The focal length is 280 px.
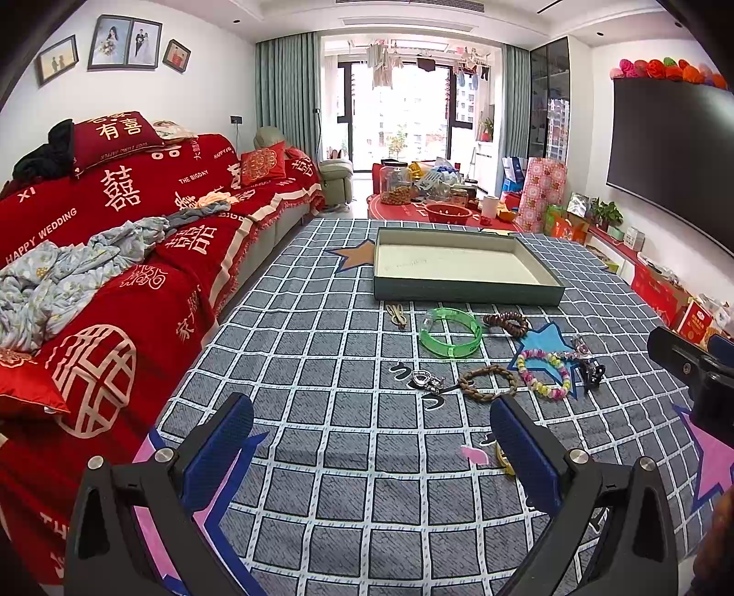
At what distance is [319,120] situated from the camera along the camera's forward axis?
2.846 m

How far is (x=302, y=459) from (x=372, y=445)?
0.057m

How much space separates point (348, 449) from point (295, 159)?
7.976 ft

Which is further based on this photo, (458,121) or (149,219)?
(458,121)

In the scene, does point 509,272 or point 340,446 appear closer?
point 340,446

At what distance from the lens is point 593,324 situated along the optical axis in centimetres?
33.0

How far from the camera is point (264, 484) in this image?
17.5cm

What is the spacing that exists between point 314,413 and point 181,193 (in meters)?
1.739

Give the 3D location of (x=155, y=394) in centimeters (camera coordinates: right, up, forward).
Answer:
(-60.4, -22.5, 60.6)

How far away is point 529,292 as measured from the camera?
1.174 feet

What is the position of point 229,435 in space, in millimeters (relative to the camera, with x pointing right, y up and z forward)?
(-48, -42, 82)

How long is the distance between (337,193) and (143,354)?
2.358 meters

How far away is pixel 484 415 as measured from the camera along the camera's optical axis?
0.748 feet

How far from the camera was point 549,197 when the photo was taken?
2.212 meters

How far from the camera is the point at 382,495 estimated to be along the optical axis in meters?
0.174

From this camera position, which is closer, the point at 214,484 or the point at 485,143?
the point at 214,484

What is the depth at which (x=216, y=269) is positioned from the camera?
3.125 ft

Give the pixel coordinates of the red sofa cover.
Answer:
(115, 216)
